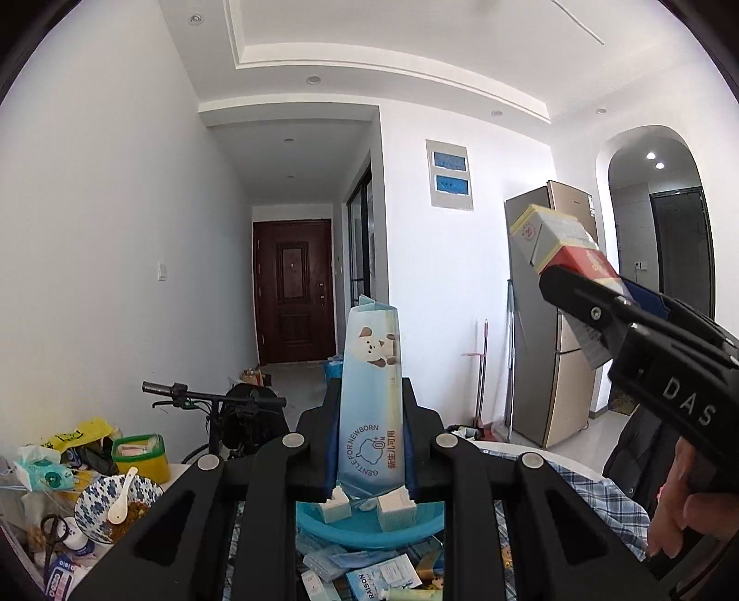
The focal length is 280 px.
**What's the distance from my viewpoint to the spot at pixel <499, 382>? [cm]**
About 203.5 cm

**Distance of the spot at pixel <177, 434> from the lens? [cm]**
About 123.3 cm

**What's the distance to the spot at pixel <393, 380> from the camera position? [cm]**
About 10.0 cm

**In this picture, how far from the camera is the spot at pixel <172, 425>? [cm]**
About 120.7 cm

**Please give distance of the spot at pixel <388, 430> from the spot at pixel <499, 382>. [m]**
About 2.261 m

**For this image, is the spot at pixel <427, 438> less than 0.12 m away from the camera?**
Yes

